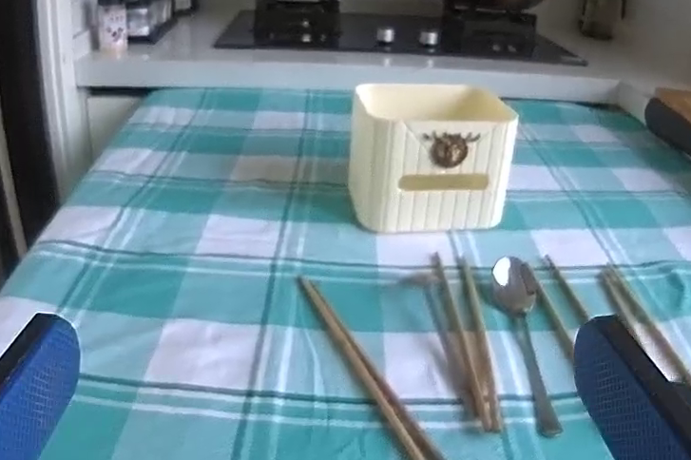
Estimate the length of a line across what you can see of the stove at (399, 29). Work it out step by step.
Physical span ~ 70.7 cm
Endpoints: (231, 21), (541, 36)
Span in the image = sqrt((541 - 231)**2 + (36 - 21)**2) = 310 px
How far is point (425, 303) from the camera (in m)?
0.497
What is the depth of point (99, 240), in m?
0.564
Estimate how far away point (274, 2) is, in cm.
124.0
